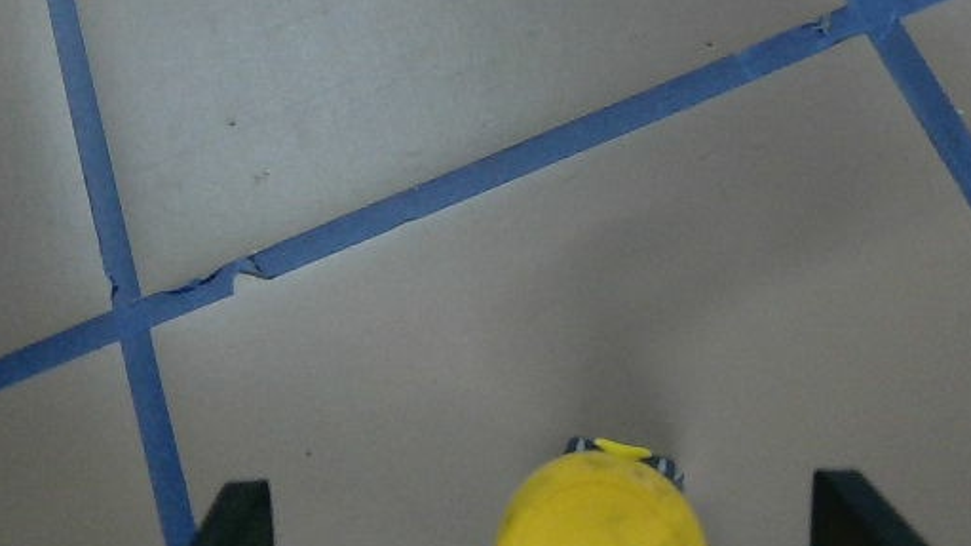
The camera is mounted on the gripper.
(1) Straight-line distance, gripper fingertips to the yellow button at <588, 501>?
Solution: 0.055 m
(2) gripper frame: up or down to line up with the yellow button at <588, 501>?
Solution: down
